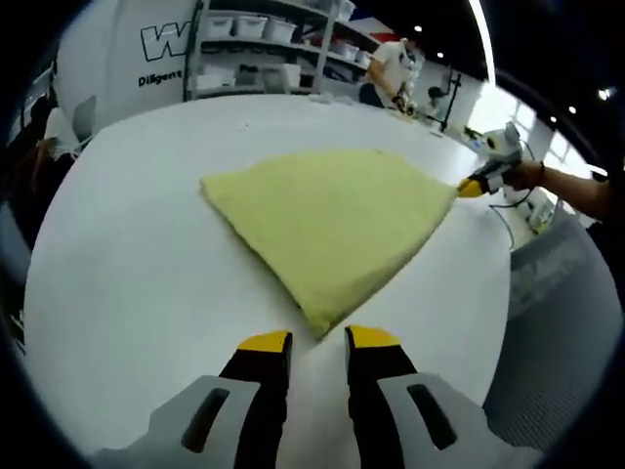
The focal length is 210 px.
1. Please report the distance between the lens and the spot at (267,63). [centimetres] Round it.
203 cm
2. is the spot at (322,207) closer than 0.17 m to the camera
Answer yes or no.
no
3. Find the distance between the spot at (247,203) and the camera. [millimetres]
201 mm
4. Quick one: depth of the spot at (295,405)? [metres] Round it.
0.09 m
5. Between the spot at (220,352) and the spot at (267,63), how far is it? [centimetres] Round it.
312 cm
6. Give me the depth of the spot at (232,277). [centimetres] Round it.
14 cm
